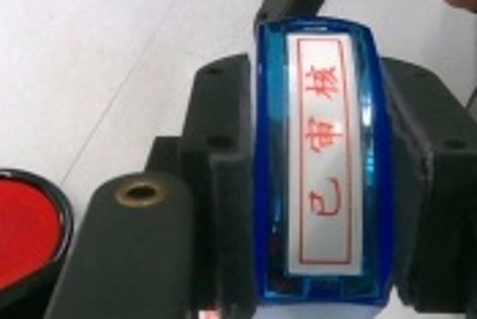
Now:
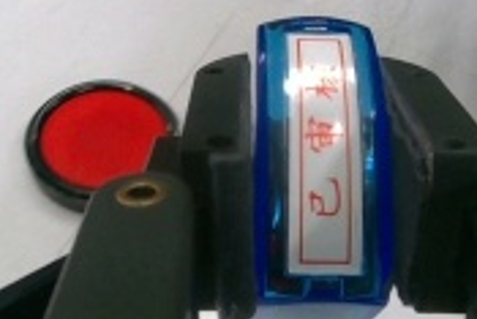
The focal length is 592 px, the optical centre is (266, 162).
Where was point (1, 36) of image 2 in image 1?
out of view
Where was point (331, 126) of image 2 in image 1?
moved
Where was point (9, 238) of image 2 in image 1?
out of view
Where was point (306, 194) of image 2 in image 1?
moved
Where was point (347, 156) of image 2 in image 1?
moved
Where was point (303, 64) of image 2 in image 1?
moved
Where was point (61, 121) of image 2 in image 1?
out of view
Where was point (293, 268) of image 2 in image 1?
moved
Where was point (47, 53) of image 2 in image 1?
out of view
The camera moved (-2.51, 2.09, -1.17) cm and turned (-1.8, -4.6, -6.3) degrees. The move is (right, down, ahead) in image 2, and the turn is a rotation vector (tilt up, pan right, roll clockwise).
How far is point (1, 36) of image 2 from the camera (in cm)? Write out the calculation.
Same point in image 1: out of view, so can't triangulate
Estimated depth ≈ 30.6 cm
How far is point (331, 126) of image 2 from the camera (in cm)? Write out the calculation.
Same point in image 1: it moved, so can't triangulate
Estimated depth ≈ 10.0 cm
